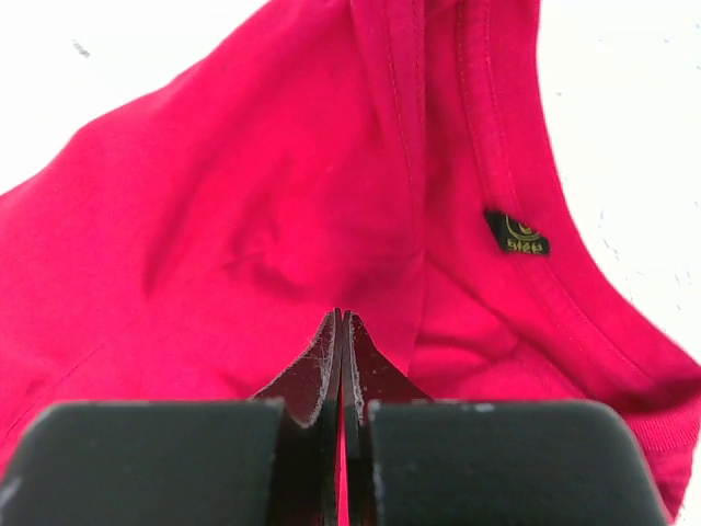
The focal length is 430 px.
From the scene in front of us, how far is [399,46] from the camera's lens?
0.123 metres

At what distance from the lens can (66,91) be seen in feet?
0.540

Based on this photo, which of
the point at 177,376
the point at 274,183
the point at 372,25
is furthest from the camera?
the point at 177,376

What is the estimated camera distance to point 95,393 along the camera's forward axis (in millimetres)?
179

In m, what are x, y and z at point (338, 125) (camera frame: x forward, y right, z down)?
(0.138, -0.003, -0.045)

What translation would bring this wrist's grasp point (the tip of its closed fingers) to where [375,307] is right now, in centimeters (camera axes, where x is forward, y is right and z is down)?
(0.3, 1.1, -0.5)

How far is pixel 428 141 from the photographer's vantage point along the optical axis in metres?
0.139

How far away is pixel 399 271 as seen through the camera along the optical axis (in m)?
0.146

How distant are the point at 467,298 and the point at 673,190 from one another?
0.235ft

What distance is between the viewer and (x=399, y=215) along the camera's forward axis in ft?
0.450

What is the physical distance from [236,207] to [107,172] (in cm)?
4.6

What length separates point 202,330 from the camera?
165 mm

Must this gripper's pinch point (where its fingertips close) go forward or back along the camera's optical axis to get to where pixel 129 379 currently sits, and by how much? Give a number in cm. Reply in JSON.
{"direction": "forward", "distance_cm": 2.7}

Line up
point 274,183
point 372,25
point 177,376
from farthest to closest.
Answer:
point 177,376, point 274,183, point 372,25

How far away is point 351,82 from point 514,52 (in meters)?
0.050

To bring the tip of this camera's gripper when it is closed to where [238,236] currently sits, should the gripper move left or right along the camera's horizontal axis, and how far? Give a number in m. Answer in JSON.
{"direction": "left", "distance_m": 0.038}

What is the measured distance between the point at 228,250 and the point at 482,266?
0.090 metres

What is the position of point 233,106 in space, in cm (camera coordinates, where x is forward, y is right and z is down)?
(13.5, -3.6, -5.0)

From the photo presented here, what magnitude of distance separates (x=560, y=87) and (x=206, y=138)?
0.112 metres

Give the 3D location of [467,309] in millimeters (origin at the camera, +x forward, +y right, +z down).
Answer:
(152, 42, 16)

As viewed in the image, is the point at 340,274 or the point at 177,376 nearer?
the point at 340,274

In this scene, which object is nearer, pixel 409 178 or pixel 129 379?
pixel 409 178

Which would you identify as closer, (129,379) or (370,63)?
(370,63)

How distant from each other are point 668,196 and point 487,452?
0.458ft

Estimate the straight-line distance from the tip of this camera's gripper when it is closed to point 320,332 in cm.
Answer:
2.5

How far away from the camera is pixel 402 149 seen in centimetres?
13.2

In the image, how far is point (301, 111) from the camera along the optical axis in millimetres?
139
